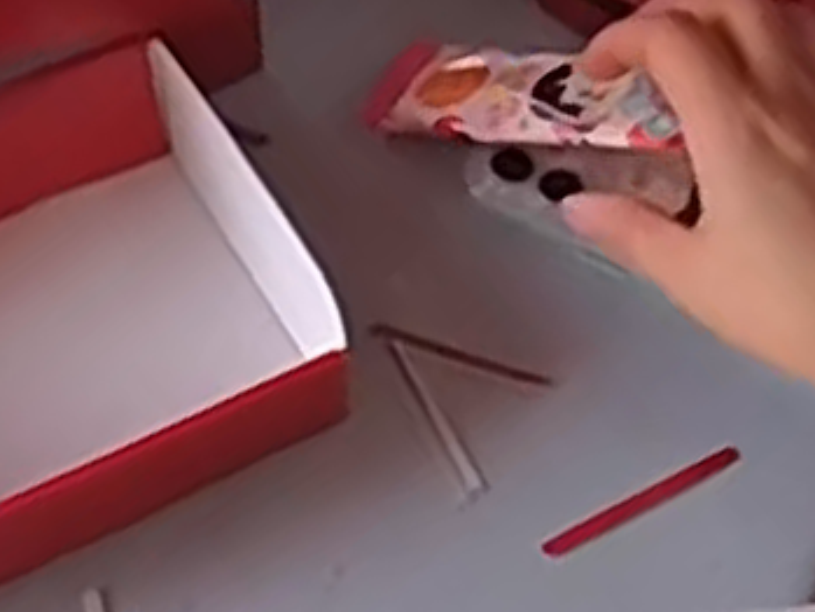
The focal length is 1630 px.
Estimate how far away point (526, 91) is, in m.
0.52
